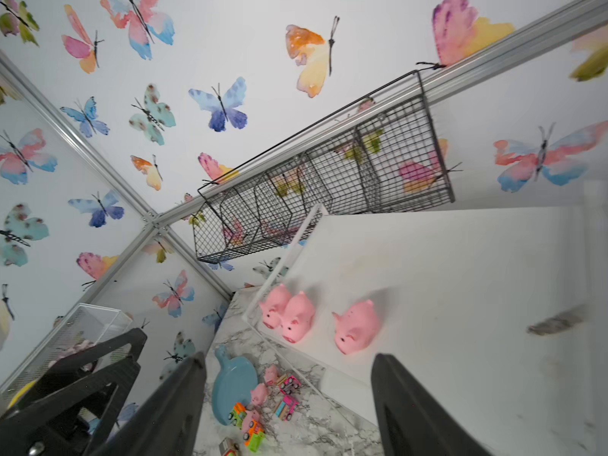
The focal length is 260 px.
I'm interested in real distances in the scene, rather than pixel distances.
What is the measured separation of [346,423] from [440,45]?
0.64 metres

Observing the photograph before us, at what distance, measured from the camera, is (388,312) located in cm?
25.3

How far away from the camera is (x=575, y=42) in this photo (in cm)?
37.8

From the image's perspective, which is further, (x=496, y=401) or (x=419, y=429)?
(x=496, y=401)

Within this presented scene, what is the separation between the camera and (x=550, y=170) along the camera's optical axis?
0.49 metres

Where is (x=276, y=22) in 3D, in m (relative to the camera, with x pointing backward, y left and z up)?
(-0.431, 0.050, 0.328)

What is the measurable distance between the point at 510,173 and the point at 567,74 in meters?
0.15

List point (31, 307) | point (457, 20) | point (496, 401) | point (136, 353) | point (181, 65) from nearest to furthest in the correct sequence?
point (496, 401), point (136, 353), point (457, 20), point (181, 65), point (31, 307)

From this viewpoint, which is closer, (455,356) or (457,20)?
(455,356)

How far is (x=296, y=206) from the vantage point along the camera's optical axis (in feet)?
2.16

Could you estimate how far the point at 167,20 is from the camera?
461 mm

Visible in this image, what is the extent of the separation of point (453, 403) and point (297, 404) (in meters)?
0.49

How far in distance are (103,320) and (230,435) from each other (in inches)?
16.06

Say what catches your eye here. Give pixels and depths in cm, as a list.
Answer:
- blue dish [233, 388]: 68.3 cm
- marble table [318, 430]: 52.4 cm

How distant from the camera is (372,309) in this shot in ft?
0.82

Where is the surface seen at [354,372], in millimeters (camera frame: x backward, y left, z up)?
(-229, -43, -118)

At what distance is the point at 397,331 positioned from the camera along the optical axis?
236mm

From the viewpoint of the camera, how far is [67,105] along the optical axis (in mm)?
620
